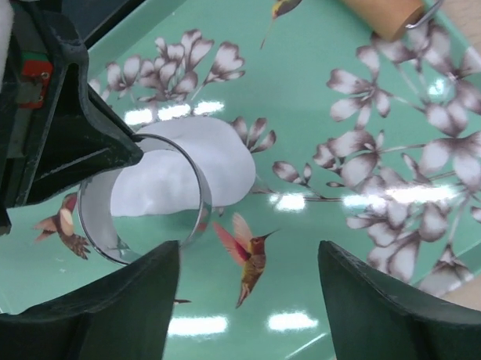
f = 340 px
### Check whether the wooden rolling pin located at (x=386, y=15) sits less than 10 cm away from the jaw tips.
no

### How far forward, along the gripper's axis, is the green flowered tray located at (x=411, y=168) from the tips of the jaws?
3.7 in

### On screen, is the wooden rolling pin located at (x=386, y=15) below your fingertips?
no

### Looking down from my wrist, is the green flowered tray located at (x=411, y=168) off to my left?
no

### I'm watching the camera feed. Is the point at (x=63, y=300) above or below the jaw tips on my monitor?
below

